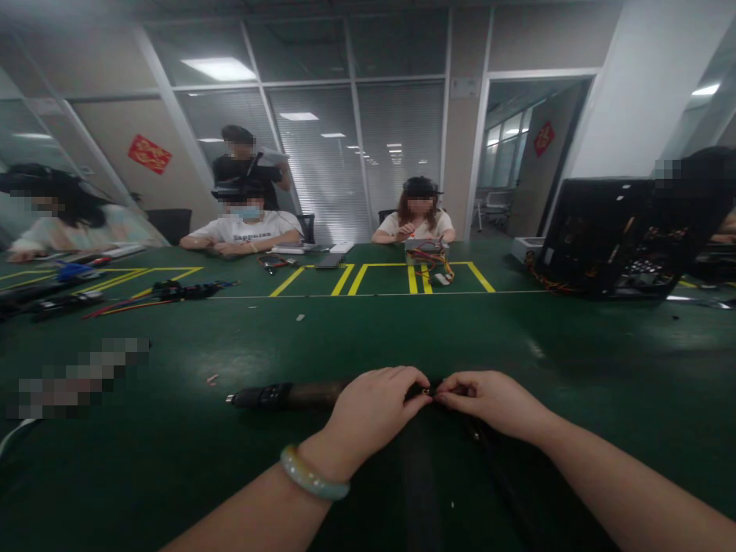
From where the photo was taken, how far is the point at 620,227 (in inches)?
17.86

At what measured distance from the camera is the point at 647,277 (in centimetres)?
49.6

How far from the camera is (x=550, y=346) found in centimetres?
40.0

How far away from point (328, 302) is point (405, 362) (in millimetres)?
313

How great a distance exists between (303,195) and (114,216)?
3208 mm

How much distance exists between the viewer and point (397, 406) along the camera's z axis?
10.78 inches

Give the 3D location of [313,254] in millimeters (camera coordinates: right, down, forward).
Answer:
(-226, -127, 1085)

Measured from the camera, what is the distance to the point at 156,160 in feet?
10.124

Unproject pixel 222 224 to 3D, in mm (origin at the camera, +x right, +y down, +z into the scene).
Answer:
(-758, -368, 1399)

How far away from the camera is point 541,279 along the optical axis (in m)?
0.642

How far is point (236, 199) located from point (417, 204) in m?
0.934

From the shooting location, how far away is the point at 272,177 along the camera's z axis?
2.179 metres

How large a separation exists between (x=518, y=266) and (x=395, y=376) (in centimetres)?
68.1

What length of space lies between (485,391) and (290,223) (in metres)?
1.289

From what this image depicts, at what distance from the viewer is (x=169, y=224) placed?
5.939ft

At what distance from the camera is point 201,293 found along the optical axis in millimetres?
765

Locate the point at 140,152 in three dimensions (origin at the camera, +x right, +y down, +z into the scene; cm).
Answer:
(-249.2, -183.1, 303.3)
